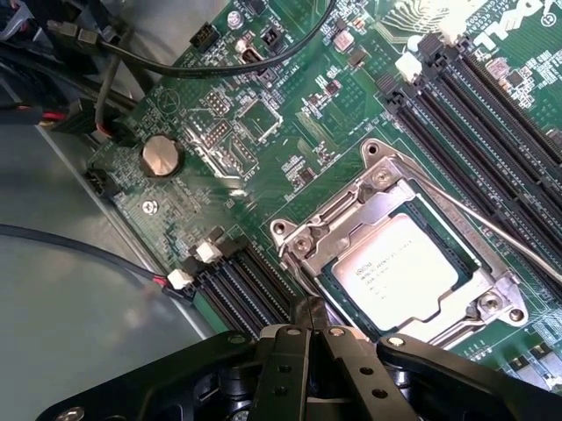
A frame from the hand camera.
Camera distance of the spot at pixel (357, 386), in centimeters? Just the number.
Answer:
7.7
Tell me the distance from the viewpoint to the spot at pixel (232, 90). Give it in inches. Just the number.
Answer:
6.5
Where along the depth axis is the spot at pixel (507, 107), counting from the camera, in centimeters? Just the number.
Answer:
13.7
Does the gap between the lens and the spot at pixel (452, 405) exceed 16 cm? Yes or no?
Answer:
no
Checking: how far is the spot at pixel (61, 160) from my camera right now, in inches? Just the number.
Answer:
7.1
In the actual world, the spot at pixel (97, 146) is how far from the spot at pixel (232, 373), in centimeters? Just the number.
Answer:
15.8
